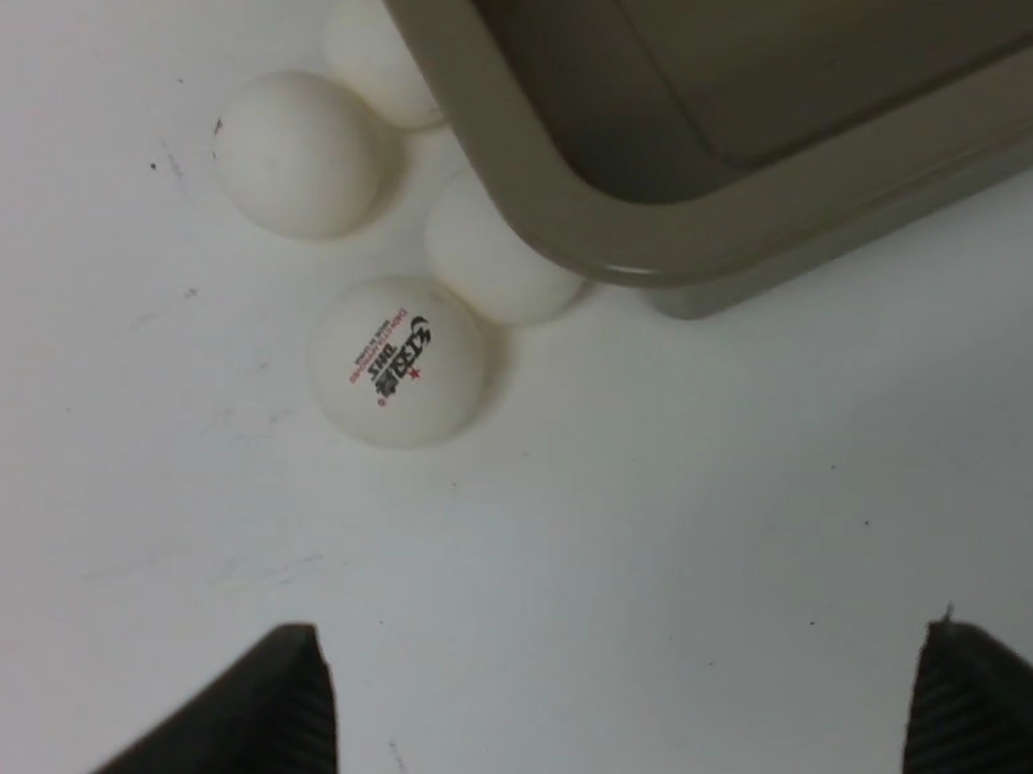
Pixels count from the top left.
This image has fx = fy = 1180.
Question: Does a 0.07 m opening suffice to grasp the ball at (396,358) across its width? (Y/N)
Answer: Y.

